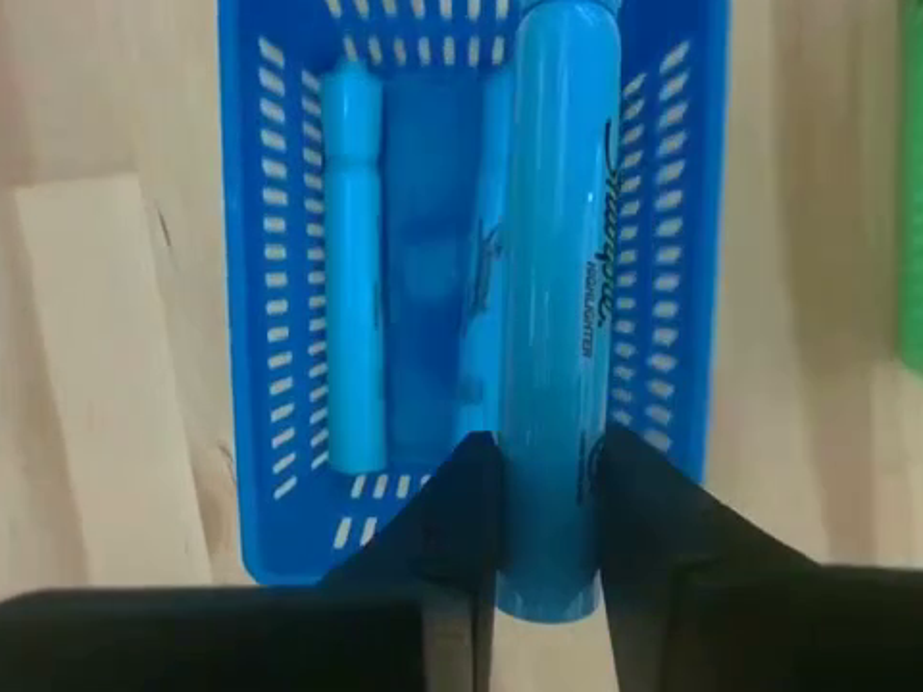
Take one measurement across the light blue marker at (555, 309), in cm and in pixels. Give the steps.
True size ≈ 1.6 cm
Endpoints: (504, 308), (610, 312)
Size in the image = √((610 − 504)² + (312 − 308)²) = 106 px
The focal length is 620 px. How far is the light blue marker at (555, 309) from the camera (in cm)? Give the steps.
Depth = focal length × true size ÷ size in the image = 620 × 1.6 ÷ 106 = 9.4 cm
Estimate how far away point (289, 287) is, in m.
0.17
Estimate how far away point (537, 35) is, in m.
0.09
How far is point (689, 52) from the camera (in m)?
0.15
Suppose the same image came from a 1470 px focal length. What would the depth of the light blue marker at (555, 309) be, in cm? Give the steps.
Depth = focal length × true size ÷ size in the image = 1470 × 1.6 ÷ 106 = 22.2 cm
